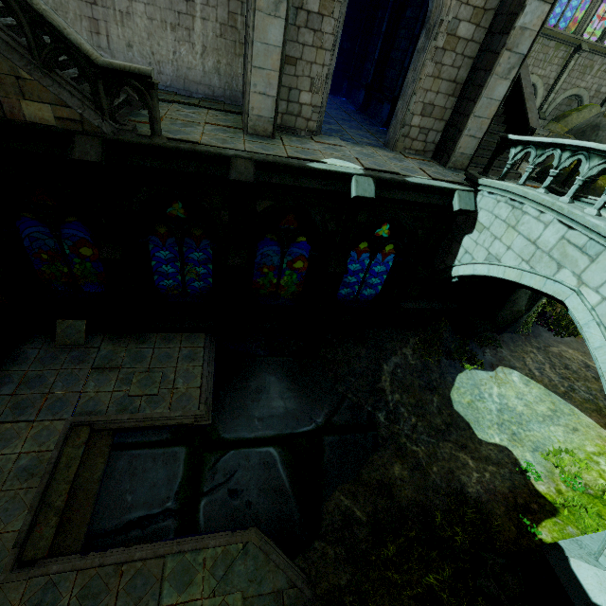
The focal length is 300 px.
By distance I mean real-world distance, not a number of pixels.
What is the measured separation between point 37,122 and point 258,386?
27.9ft

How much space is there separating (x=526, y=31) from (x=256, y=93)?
732cm

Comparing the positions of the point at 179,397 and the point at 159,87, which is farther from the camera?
the point at 159,87

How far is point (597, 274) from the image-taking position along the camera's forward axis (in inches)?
238

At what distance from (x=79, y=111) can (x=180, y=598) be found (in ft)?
32.5

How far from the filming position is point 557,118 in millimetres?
25453

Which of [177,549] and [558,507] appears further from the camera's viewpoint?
[558,507]

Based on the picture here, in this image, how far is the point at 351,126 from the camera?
1232 centimetres

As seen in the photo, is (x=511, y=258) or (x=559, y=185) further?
(x=559, y=185)

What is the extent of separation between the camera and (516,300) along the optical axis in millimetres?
11477

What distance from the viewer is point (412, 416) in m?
10.1

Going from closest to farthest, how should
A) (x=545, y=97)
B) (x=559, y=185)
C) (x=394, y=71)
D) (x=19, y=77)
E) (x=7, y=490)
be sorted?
1. (x=19, y=77)
2. (x=7, y=490)
3. (x=559, y=185)
4. (x=394, y=71)
5. (x=545, y=97)

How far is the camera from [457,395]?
11023 mm

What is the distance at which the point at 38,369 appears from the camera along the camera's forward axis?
8.80 metres

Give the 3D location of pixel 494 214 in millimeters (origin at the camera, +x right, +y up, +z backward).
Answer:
(5320, 2456, -8406)

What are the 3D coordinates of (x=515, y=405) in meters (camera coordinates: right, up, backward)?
(7.77, -3.76, -11.08)

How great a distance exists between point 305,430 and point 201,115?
10.1m

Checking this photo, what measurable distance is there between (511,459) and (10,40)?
1566cm

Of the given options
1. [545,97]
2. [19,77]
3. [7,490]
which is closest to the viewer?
[19,77]

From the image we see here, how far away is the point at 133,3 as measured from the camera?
9102mm

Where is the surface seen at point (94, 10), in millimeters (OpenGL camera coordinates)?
(-6234, 8722, -9047)

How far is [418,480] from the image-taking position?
28.2 ft

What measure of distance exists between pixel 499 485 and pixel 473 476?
0.67 metres
